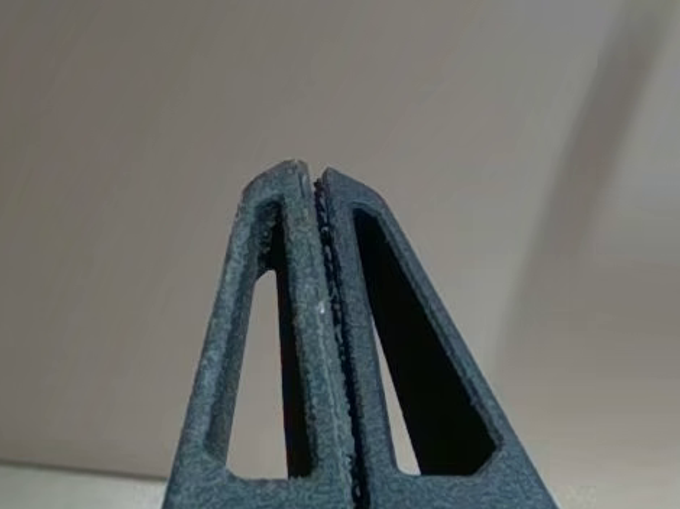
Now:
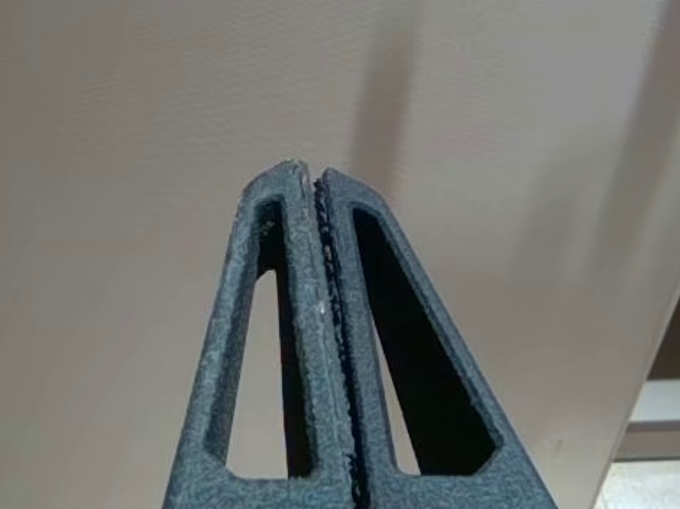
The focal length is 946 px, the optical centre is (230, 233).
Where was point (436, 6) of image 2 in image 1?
out of view
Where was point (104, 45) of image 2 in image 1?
out of view
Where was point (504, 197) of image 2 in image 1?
out of view
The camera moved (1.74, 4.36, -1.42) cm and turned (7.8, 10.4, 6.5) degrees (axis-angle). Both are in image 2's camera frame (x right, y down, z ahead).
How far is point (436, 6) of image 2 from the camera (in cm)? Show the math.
Match in image 1: out of view, so can't triangulate
Estimated depth ≈ 49.8 cm
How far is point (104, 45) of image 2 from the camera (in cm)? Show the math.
Match in image 1: out of view, so can't triangulate
Estimated depth ≈ 49.9 cm
